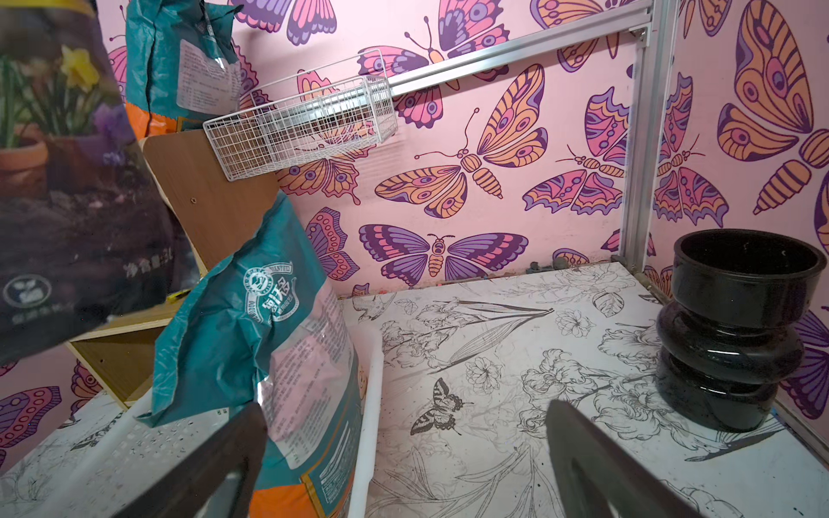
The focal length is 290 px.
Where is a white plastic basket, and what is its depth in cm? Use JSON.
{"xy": [329, 121], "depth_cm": 58.0}
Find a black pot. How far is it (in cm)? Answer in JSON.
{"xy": [744, 283], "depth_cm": 24.5}
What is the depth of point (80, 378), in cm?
66.1
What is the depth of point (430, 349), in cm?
51.0
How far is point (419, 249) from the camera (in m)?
0.686
